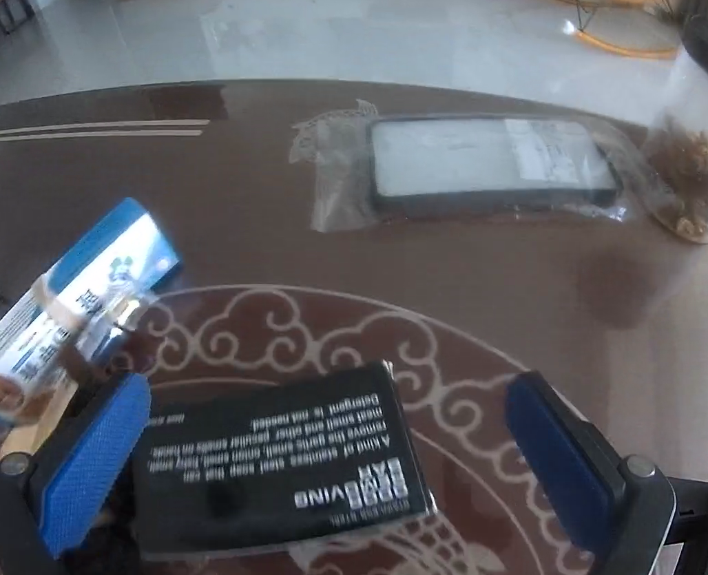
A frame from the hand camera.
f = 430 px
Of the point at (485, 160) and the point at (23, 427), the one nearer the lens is the point at (23, 427).
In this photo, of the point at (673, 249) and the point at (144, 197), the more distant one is the point at (144, 197).
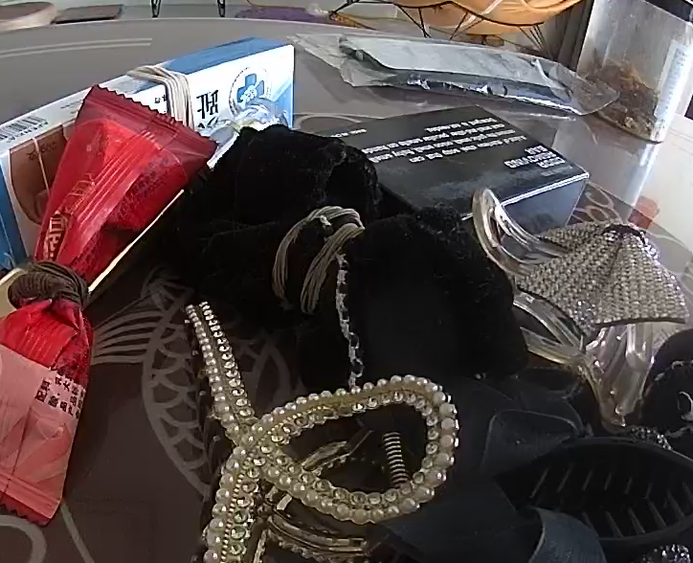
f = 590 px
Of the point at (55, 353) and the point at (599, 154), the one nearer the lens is the point at (55, 353).
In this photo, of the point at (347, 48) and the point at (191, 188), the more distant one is the point at (347, 48).
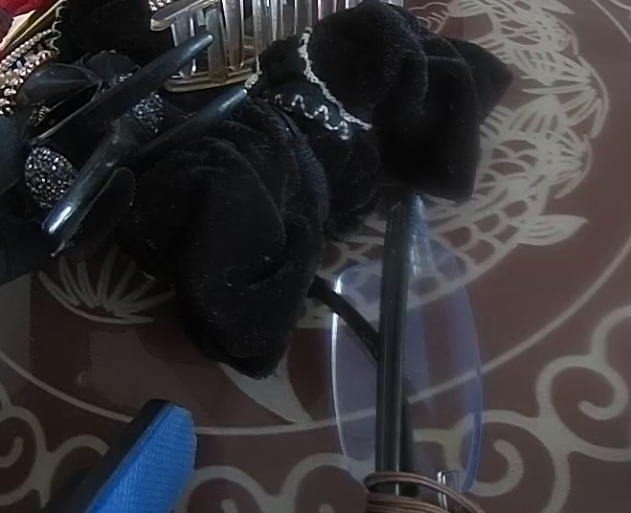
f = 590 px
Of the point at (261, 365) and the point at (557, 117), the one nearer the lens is the point at (261, 365).
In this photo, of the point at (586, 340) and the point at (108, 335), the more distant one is the point at (108, 335).
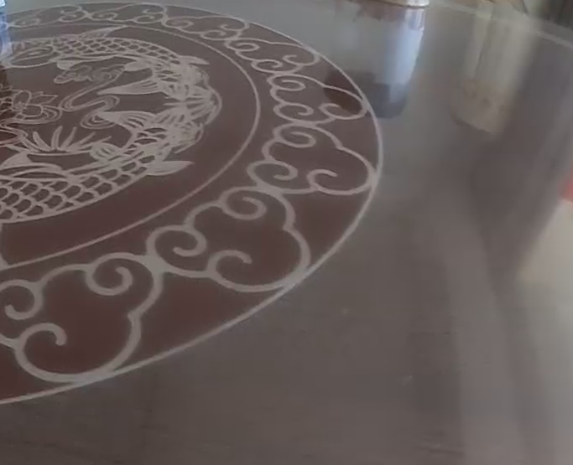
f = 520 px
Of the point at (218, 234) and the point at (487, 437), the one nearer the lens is the point at (487, 437).
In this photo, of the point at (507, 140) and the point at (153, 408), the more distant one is the point at (507, 140).
